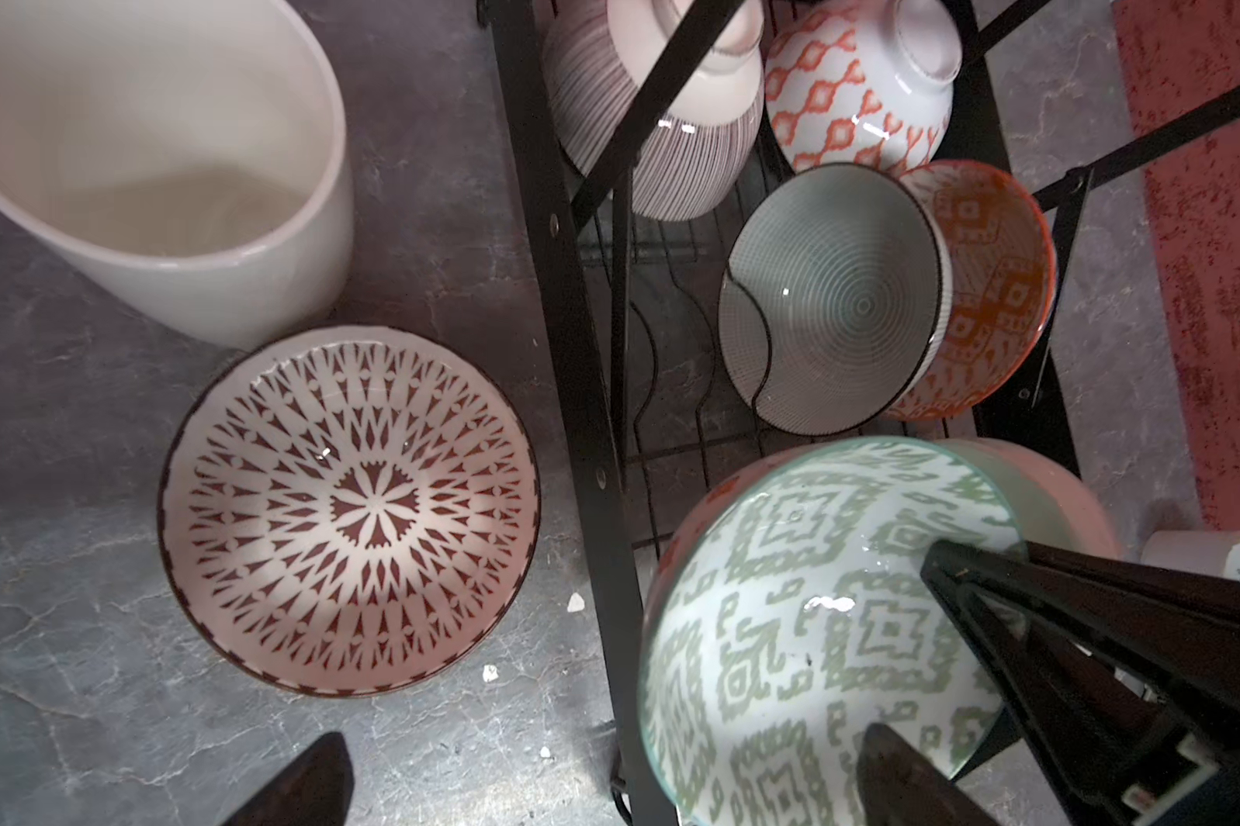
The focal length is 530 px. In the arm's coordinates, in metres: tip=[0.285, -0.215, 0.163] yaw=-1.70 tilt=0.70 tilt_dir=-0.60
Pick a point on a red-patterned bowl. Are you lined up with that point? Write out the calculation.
Red-patterned bowl: pixel (349, 513)
Where the gripper would land, going straight down: (475, 631)
Offset right in the image ≈ -0.054 m
Offset up in the image ≈ 0.047 m
Image right, in the arm's axes = (cos(yaw), sin(yaw)) = (cos(-1.70), sin(-1.70)) = (-0.129, -0.992)
Image up, in the arm's axes = (-sin(yaw), cos(yaw)) = (0.992, -0.129)
Move = offset right × image right + offset up × image up = -0.054 × (-0.129, -0.992) + 0.047 × (0.992, -0.129) = (0.054, 0.048) m
New position = tip + move = (0.285, -0.215) + (0.054, 0.048) = (0.339, -0.167) m
Length of the move = √(0.054² + 0.048²) = 0.072 m
Lined up (within 0.02 m)? 0.072 ≥ 0.02, so no
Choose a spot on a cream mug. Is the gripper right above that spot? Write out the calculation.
Cream mug: pixel (132, 157)
Where the gripper would land, going straight down: (475, 631)
Offset right in the image ≈ -0.122 m
Offset up in the image ≈ 0.153 m
Image right, in the arm's axes = (cos(yaw), sin(yaw)) = (cos(-1.70), sin(-1.70)) = (-0.129, -0.992)
Image up, in the arm's axes = (-sin(yaw), cos(yaw)) = (0.992, -0.129)
Move = offset right × image right + offset up × image up = -0.122 × (-0.129, -0.992) + 0.153 × (0.992, -0.129) = (0.168, 0.101) m
New position = tip + move = (0.285, -0.215) + (0.168, 0.101) = (0.453, -0.114) m
Length of the move = √(0.168² + 0.101²) = 0.196 m
Lined up (within 0.02 m)? 0.196 ≥ 0.02, so no
